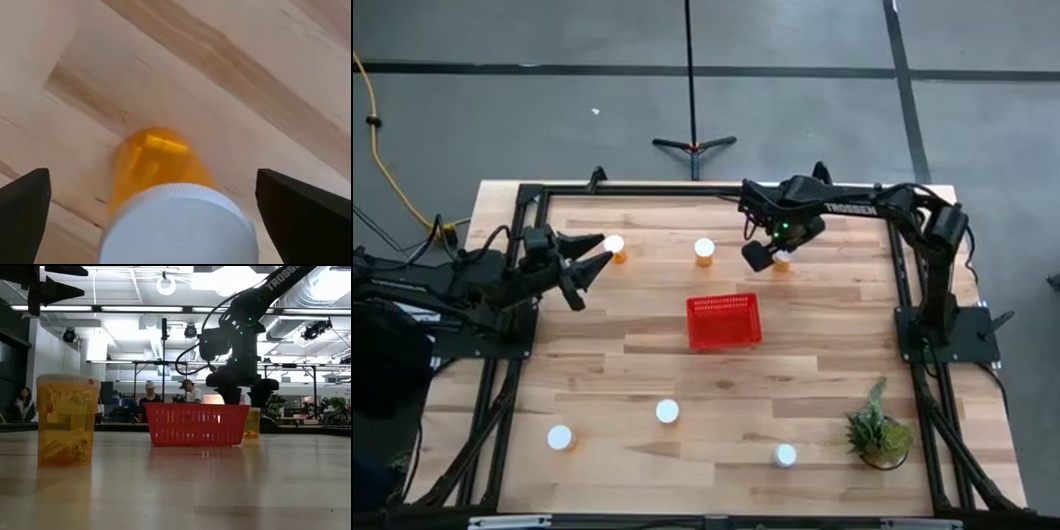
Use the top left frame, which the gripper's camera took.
Input: Please determine whether the spot at pixel (186, 212) is closer to the camera than the spot at pixel (24, 4). Return JSON.
Output: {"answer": true}
Input: For the spot at pixel (272, 210) and the spot at pixel (195, 163), which is farther from the camera? Return JSON.
Output: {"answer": "spot at pixel (195, 163)"}
Input: what is distance of the pill bottle @ (173, 218) to the camera
In m, please. Return JSON.
Output: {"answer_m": 0.083}
Input: Please tell me whether the spot at pixel (8, 14) or the spot at pixel (142, 230) is farther from the camera. Return JSON.
Output: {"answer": "spot at pixel (8, 14)"}
Input: So how far is the spot at pixel (142, 230) from the pill bottle @ (173, 218) (m)? Return JSON.
Output: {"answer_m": 0.009}
Input: What's the distance from my viewpoint to the spot at pixel (226, 119) (m)? Return JSON.
Output: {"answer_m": 0.150}
